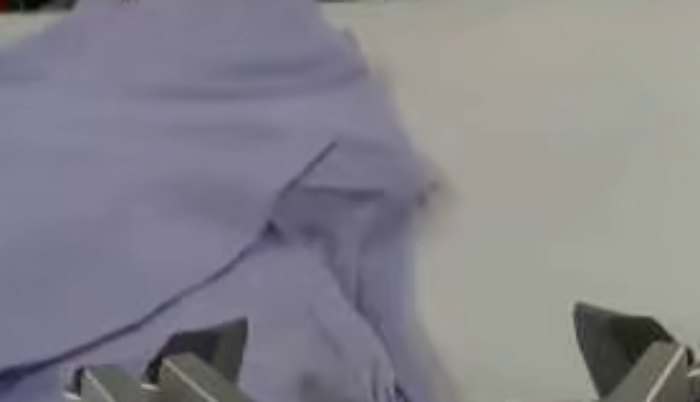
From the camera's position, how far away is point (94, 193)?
1.164 feet

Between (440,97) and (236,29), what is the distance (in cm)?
14.1

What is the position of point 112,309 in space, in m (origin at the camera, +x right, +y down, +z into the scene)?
(-0.082, 0.037, 0.297)

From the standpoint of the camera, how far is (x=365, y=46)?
474 mm

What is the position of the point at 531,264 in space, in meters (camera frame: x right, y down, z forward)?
(0.069, 0.023, 0.314)

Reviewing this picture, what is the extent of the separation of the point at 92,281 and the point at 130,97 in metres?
0.142

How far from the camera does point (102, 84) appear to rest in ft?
1.428

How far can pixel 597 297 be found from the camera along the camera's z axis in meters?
0.298

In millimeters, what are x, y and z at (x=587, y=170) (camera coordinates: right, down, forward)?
(105, -14, 366)

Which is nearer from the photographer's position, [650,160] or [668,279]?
[668,279]

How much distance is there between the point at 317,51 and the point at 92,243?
188 millimetres

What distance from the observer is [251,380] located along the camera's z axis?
270mm

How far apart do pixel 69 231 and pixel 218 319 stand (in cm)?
8.2

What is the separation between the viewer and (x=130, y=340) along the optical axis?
0.935ft

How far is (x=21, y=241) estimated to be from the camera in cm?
33.0

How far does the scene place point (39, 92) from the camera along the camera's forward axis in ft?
1.411

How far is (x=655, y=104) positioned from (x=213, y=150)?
0.220 meters

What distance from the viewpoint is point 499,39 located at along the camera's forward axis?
0.482 m

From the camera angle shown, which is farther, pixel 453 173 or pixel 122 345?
pixel 453 173

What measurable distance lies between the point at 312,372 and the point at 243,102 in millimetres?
184
